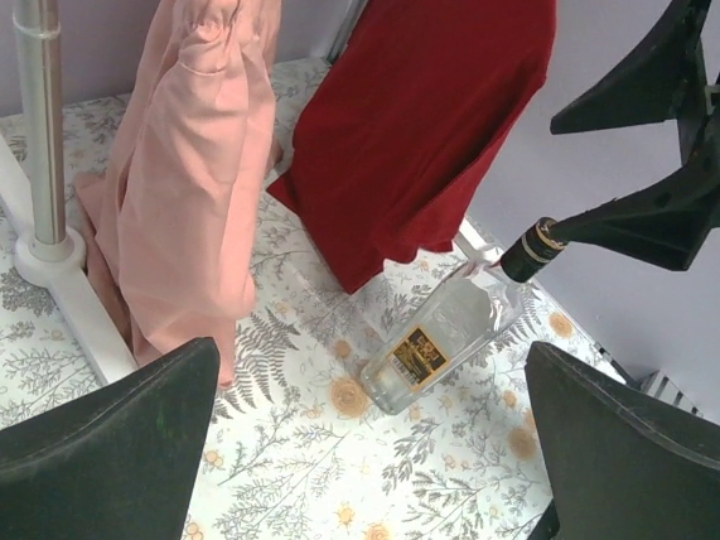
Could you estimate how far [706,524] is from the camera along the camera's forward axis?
2.57 inches

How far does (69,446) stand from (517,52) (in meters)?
0.419

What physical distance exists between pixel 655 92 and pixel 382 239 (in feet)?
0.869

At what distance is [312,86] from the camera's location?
0.858 meters

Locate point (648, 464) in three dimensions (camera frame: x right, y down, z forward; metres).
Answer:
(0.044, 0.030, 0.080)

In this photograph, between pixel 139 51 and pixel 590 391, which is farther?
pixel 139 51

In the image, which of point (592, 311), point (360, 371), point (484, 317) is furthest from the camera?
point (592, 311)

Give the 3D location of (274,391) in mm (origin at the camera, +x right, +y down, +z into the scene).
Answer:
(-85, 122, 545)

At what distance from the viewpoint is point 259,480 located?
0.490 m

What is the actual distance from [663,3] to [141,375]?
72.7 centimetres

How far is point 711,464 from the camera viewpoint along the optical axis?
2.60 inches

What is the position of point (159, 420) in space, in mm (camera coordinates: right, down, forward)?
(-41, 31, 111)

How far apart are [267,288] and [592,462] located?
20.95 inches

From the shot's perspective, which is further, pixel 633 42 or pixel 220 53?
pixel 633 42

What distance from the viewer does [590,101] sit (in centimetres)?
33.9

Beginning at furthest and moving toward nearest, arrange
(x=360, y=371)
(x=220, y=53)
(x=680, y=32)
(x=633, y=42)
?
(x=633, y=42) → (x=360, y=371) → (x=680, y=32) → (x=220, y=53)

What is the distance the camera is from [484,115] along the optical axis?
17.25 inches

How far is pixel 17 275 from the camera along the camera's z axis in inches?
20.12

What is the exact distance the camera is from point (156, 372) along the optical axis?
0.116 meters

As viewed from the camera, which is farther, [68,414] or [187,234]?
[187,234]

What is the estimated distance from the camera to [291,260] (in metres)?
0.648

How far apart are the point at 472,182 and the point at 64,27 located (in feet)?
1.489

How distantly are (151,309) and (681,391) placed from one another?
77.6 cm
